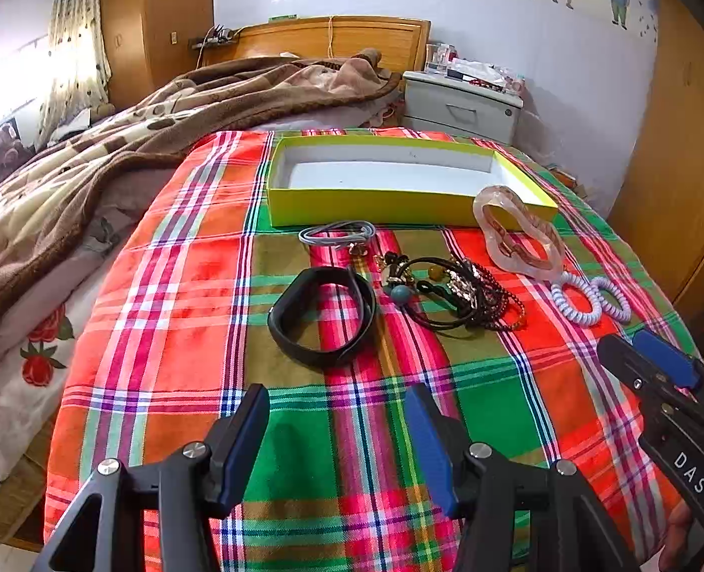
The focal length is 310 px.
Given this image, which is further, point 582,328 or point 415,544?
point 582,328

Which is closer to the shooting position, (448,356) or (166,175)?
(448,356)

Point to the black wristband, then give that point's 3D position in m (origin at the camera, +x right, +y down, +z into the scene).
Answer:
(323,317), at (-0.017, 0.018, 0.179)

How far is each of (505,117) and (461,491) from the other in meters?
1.050

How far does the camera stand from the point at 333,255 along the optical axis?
0.220m

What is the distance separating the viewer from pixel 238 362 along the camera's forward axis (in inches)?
5.94

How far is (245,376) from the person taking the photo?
146 mm

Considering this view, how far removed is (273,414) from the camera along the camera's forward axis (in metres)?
0.131

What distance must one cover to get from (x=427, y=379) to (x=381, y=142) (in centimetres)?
29.5

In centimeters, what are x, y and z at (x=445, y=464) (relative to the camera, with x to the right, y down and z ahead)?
(2.6, 4.7, 6.9)

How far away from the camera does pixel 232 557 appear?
0.080 meters

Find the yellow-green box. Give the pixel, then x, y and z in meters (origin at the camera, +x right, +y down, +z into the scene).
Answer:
(391, 207), at (0.032, -0.064, 0.242)

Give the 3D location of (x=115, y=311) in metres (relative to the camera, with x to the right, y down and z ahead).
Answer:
(-0.163, 0.014, 0.167)

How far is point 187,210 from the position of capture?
0.261 m

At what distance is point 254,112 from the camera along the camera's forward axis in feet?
1.853

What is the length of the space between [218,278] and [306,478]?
0.140m

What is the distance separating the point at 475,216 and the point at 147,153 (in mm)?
491

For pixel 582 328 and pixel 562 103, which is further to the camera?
pixel 562 103

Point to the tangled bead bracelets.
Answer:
(471,292)

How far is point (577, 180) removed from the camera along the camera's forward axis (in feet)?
3.534
